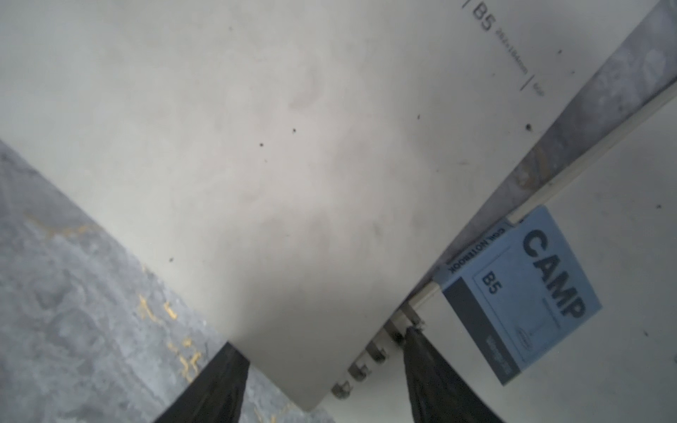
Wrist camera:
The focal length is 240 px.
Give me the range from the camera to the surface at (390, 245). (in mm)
82 mm
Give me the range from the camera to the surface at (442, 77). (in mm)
80 mm
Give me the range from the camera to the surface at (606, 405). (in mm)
112 mm
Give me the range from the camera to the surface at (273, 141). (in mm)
76 mm
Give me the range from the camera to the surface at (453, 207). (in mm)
83 mm
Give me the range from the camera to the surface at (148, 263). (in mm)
76 mm
